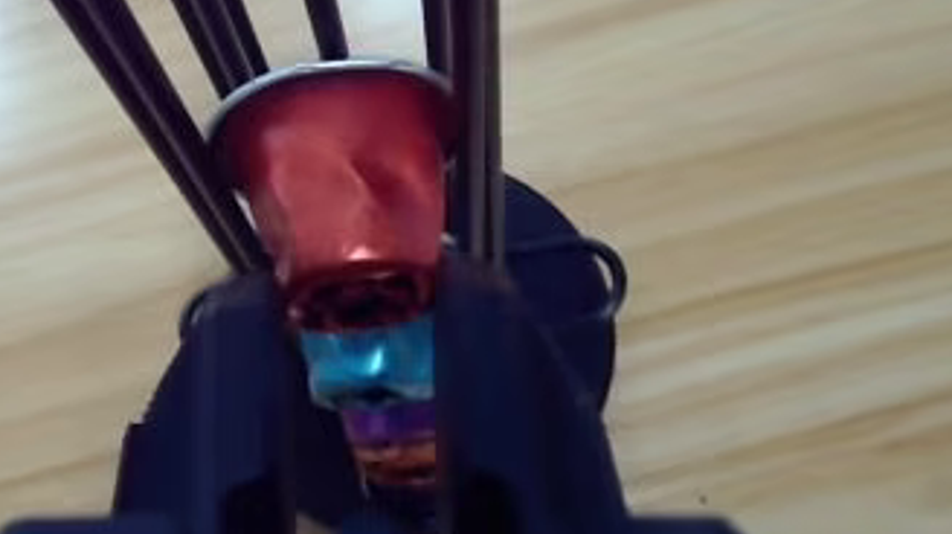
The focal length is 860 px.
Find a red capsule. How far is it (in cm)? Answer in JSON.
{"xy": [332, 146], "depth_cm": 10.5}
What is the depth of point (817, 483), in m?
0.214
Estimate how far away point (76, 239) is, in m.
0.265
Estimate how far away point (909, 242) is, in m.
0.234
